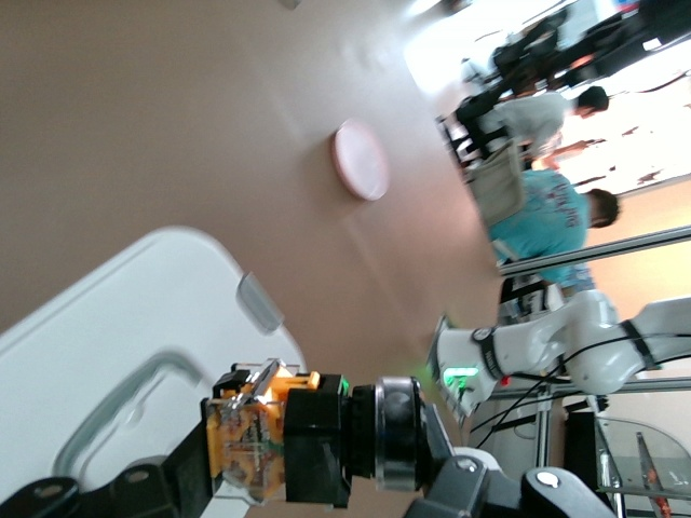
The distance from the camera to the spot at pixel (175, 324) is 14.5 in.
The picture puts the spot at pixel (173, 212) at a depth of 21.6 in.
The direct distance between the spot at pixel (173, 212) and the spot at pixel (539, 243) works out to 77.3 in.
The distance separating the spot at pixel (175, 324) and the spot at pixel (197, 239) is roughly 3.7 in.
